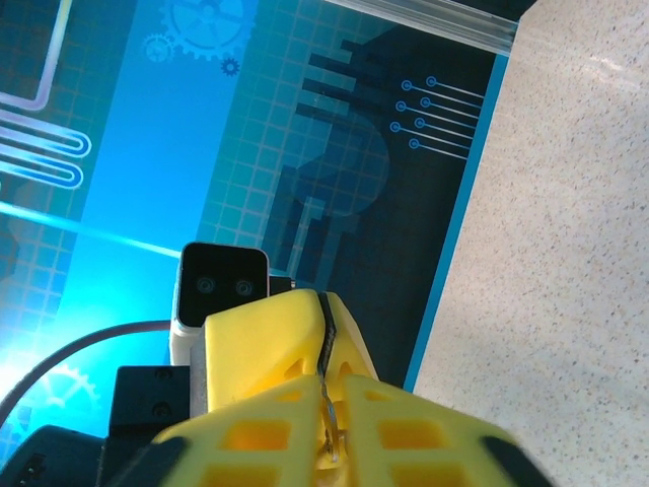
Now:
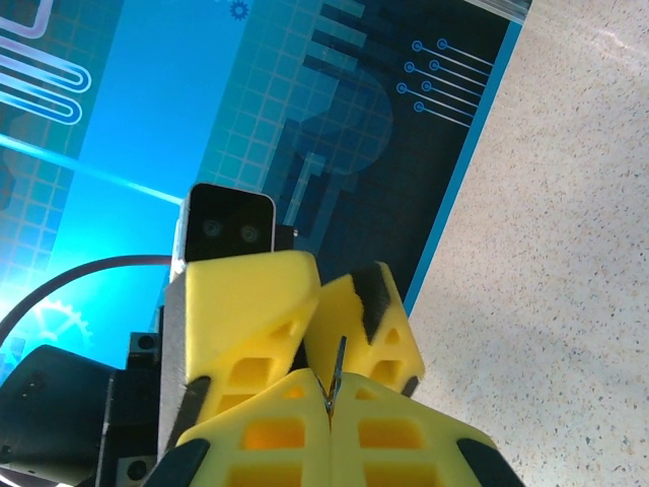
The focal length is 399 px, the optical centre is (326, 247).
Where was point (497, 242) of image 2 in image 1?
[505, 279]
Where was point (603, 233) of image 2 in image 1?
[615, 270]
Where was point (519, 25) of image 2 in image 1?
[506, 58]
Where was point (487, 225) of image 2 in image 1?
[493, 261]
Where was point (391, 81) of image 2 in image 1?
[384, 121]
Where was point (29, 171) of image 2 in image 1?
[34, 237]
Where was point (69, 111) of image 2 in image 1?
[71, 175]
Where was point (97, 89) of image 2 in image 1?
[97, 153]
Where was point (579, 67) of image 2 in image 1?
[569, 97]
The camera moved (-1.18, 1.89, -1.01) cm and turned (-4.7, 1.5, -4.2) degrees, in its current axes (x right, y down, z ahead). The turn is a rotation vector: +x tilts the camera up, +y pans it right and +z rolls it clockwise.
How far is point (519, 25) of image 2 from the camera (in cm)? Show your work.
Match in image 1: (506, 58)
Lens distortion: small
Without the rotation = (506, 58) rotated by (4.7, -1.5, 4.2) degrees = (516, 33)
Disparity in y = 33 - 25 = 8 px, too small to triangulate
Estimated depth ~ 65.1 cm
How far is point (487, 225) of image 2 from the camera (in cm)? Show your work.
Match in image 1: (493, 261)
Lens distortion: small
Without the rotation = (493, 261) rotated by (4.7, -1.5, 4.2) degrees = (480, 240)
Disparity in y = 240 - 225 = 15 px
Pixels from centre = 240 - 247 = -7 px
Depth = (focal length * move down - pixels from centre * move ahead) / disparity = (399 * 1.89 - (-7) * (-1.01)) / 15 = (754.11 - 7.07) / 15 = 747.04 / 15 = 49.8 cm
